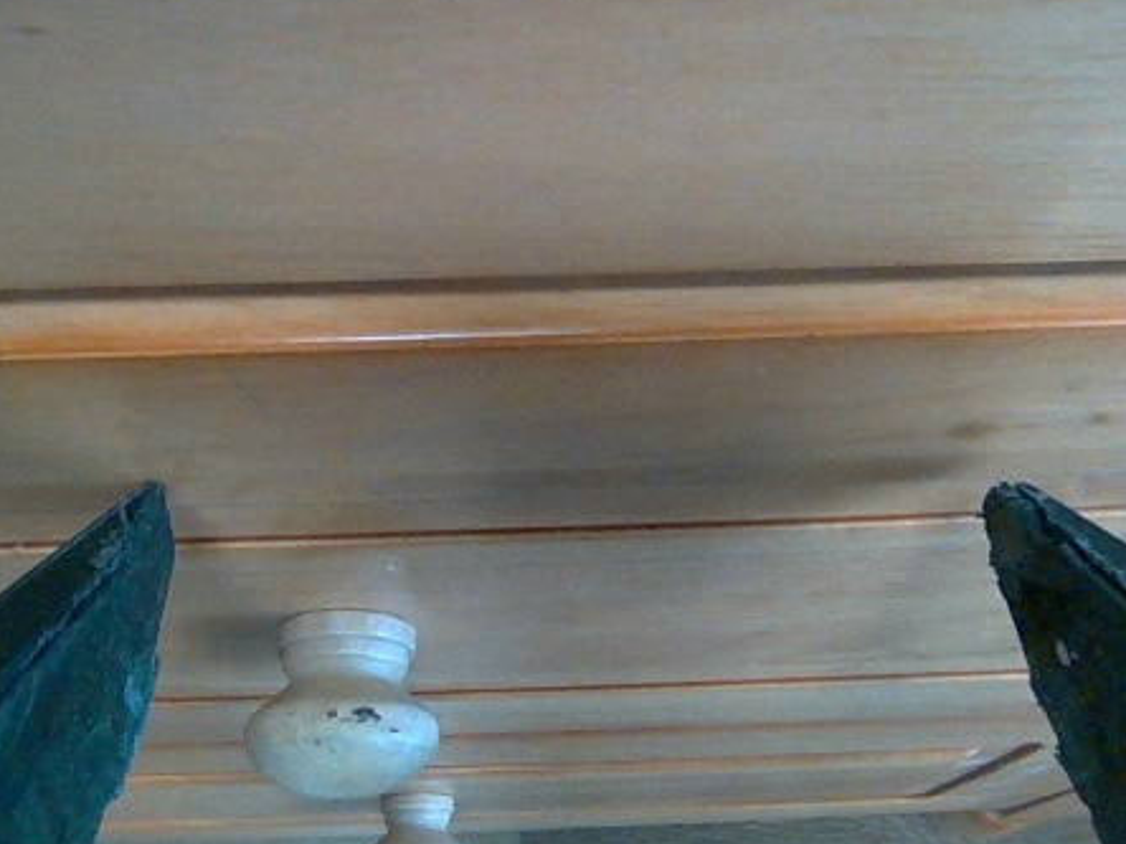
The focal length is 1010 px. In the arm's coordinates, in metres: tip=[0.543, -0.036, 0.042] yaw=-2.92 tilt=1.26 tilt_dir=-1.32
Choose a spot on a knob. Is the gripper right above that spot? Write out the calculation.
Knob: pixel (341, 700)
Going straight down, the gripper lands at: (560, 504)
Error right in the picture ≈ -0.026 m
Error up in the picture ≈ -0.007 m
Picture right, in the arm's axes = (cos(yaw), sin(yaw)) = (cos(-2.92), sin(-2.92)) = (-0.976, -0.220)
Picture up, in the arm's axes = (-sin(yaw), cos(yaw)) = (0.220, -0.976)
Move = error right × picture right + error up × picture up = -0.026 × (-0.976, -0.220) + (-0.007) × (0.220, -0.976) = (0.024, 0.013) m
Target = tip + move = (0.543, -0.036) + (0.024, 0.013) = (0.567, -0.023) m
Length of the move = √(0.024² + 0.013²) = 0.027 m
Lined up (within 0.02 m)? 0.027 ≥ 0.02, so no
